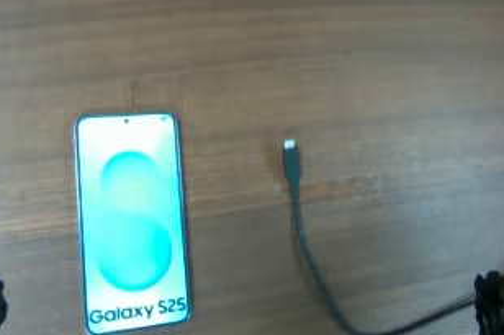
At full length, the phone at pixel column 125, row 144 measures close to 143 mm.
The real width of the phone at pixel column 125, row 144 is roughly 68 mm.
